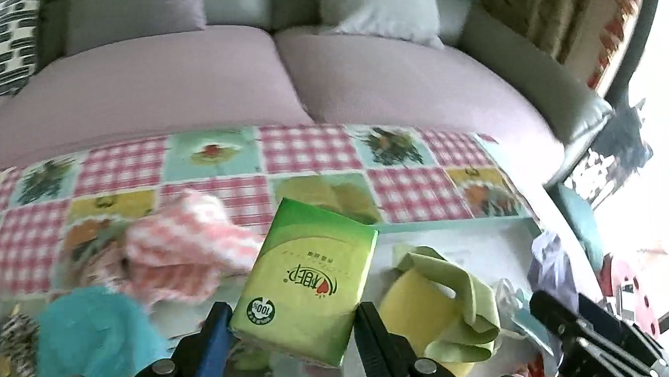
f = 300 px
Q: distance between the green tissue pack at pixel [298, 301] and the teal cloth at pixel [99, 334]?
Roughly 11.8 centimeters.
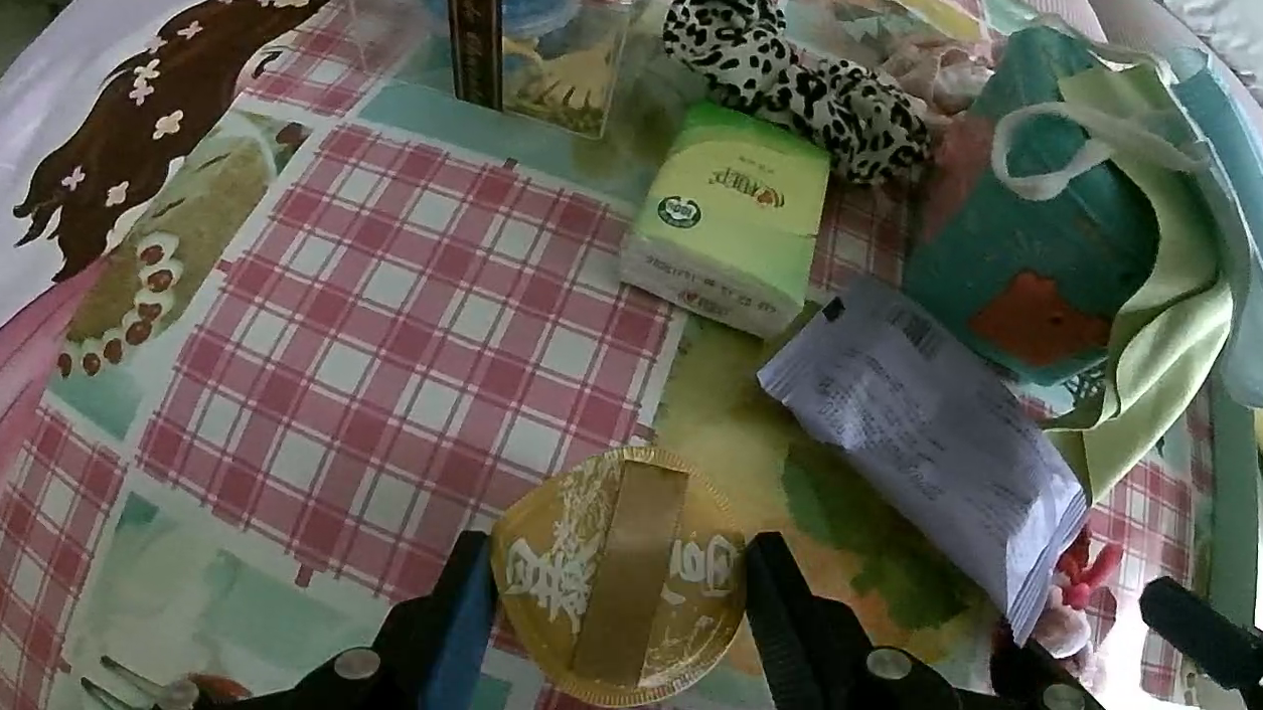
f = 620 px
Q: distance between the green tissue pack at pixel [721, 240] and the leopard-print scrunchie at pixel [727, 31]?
Roughly 8.0 centimeters.
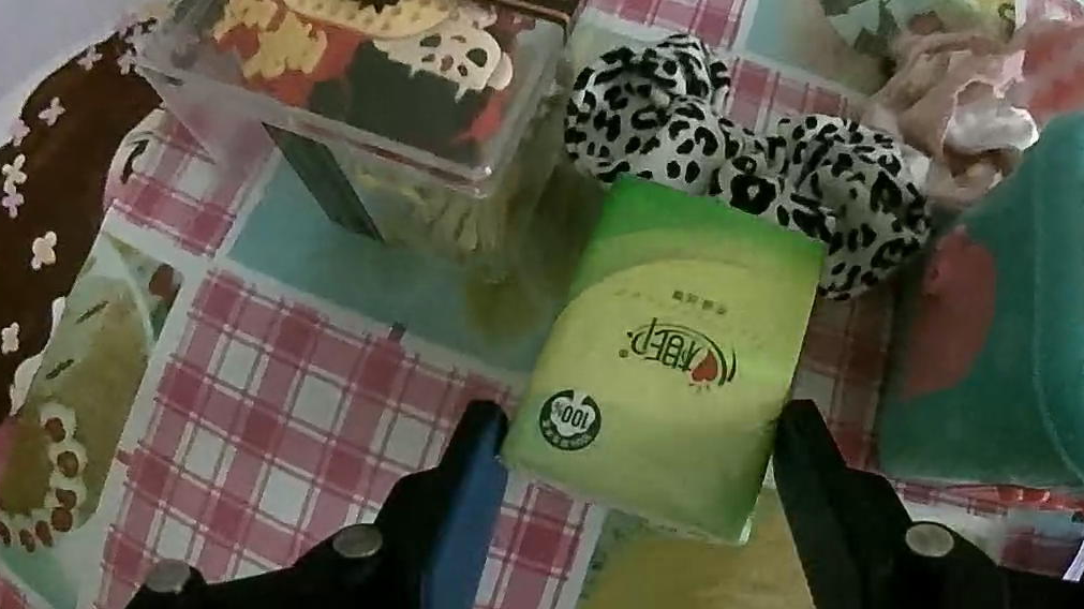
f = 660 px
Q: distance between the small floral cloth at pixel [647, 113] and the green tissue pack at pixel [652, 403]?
Roughly 7.0 centimeters.
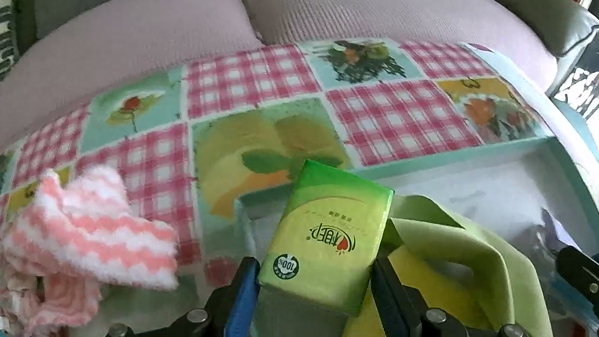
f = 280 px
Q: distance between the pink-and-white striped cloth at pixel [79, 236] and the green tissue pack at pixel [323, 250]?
Roughly 11.8 centimeters.
